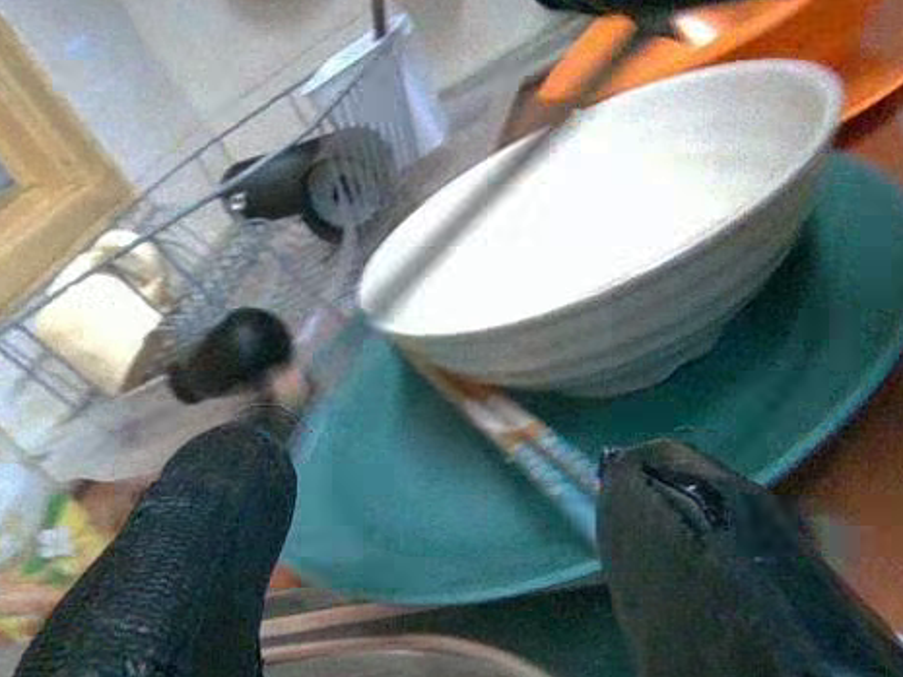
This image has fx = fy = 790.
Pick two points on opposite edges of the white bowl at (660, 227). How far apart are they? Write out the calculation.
Actual size: about 12.5 cm
Opposite edges: (404, 346), (825, 151)
Size in the image = sqrt((825 - 404)^2 + (346 - 151)^2) = 464 px
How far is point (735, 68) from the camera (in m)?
0.28
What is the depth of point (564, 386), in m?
0.25
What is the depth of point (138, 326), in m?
0.52
